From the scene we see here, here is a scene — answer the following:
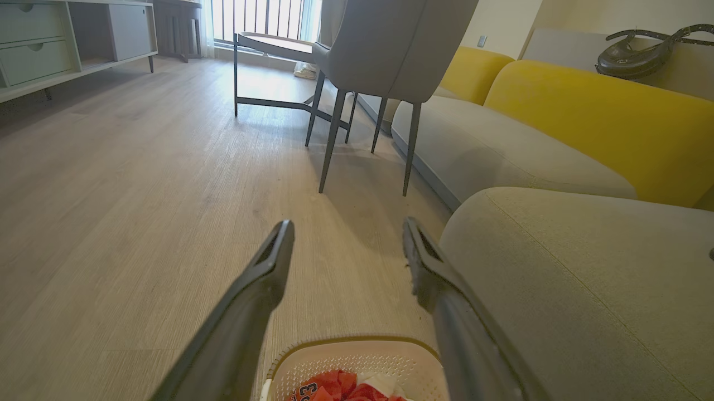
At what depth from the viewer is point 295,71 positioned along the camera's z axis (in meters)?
3.229

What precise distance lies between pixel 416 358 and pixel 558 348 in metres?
0.221

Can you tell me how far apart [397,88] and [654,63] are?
1429mm

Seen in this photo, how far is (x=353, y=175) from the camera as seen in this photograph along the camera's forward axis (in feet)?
4.290

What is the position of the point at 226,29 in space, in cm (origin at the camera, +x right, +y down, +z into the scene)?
(-153.2, -192.0, 317.4)

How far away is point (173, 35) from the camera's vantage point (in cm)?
272.6

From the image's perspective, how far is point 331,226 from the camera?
94.2 centimetres

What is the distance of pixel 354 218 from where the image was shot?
100.8cm

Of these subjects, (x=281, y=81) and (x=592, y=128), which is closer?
(x=592, y=128)

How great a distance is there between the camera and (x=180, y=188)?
97.2 centimetres

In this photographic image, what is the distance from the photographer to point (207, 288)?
2.139 feet

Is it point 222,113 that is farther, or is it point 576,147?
point 222,113

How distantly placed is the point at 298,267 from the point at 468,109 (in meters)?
1.180

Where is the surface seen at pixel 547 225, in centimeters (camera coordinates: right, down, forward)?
(36.6, 6.5, 51.1)

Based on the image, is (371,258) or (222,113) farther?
(222,113)

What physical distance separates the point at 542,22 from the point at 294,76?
2426 mm

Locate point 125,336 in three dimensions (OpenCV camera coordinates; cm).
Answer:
(-45.7, 29.1, 52.0)

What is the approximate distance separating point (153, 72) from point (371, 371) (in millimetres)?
2768

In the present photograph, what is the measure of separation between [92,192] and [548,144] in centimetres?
166.1

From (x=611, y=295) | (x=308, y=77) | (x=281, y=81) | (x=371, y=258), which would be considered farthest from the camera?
(x=308, y=77)

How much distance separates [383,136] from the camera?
1.869m

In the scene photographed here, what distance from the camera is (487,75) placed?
6.009ft

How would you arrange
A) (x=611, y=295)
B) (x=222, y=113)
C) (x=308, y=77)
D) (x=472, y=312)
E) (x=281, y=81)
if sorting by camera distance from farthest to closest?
1. (x=308, y=77)
2. (x=281, y=81)
3. (x=222, y=113)
4. (x=611, y=295)
5. (x=472, y=312)
